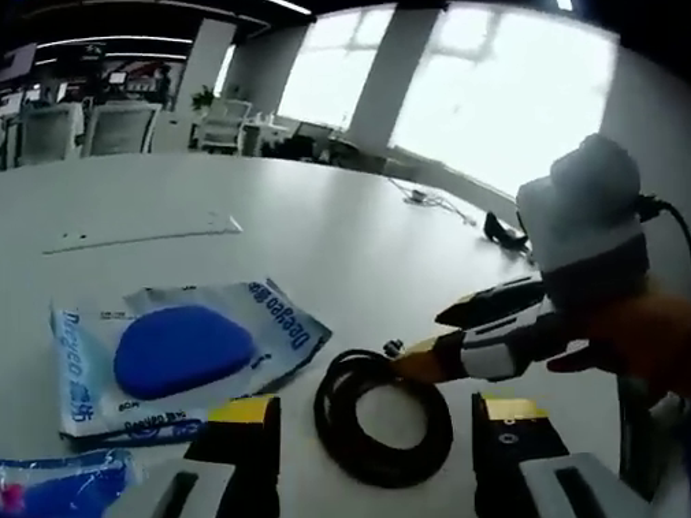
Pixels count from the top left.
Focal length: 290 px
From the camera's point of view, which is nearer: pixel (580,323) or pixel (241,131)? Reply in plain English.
Pixel (580,323) is nearer.
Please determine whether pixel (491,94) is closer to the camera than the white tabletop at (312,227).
No
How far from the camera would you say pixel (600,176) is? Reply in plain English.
That's 8.4 cm.
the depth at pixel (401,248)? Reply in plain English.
Depth: 52.9 cm.
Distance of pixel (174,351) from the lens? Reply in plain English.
Pixel (174,351) sits about 17.1 cm away.
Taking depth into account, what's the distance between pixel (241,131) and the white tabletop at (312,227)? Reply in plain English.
I get 289.3 cm.
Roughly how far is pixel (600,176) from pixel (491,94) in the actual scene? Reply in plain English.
Estimated: 249.2 cm.
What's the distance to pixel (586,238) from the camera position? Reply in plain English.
9.8 cm or so.
